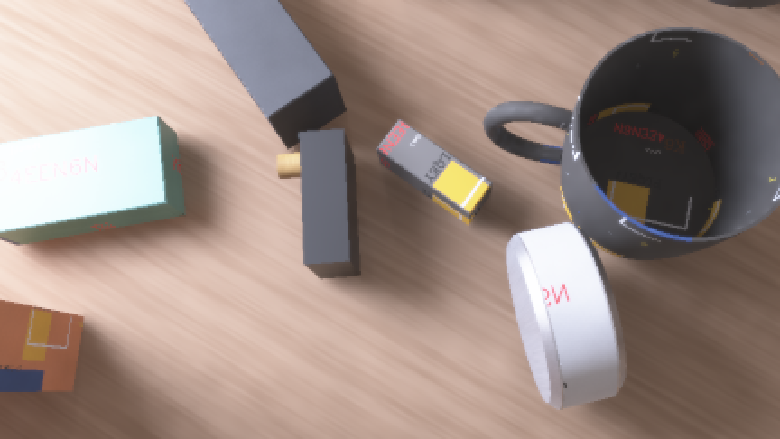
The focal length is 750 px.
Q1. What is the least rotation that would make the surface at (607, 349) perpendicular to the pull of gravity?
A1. 30°

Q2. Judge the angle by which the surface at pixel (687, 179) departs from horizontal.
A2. 0°

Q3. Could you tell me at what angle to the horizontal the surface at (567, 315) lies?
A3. 5°

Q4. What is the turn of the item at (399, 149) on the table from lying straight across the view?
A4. 37°

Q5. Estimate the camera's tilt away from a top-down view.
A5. 13°

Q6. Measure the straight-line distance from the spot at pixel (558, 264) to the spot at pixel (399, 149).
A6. 11.4 centimeters

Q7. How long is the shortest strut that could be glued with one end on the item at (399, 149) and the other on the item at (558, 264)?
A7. 2.7 centimeters

